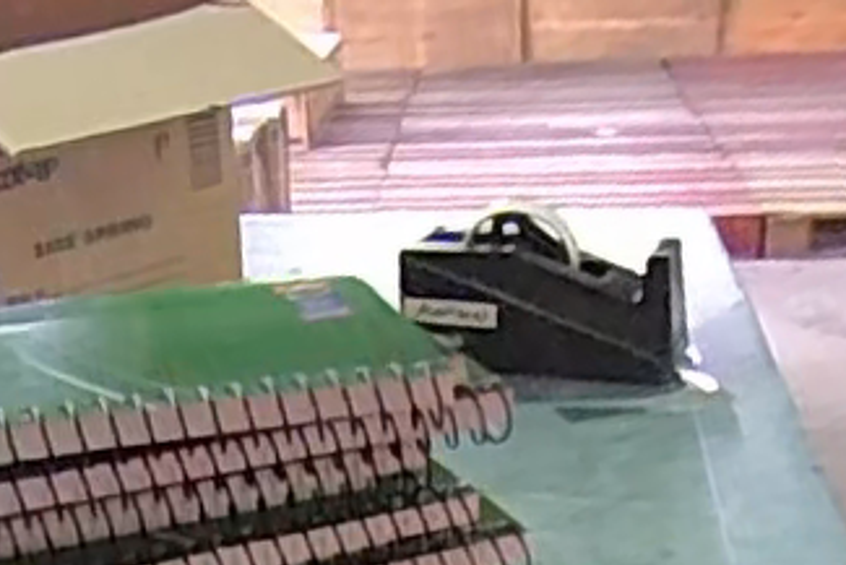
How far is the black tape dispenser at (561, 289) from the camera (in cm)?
108.7
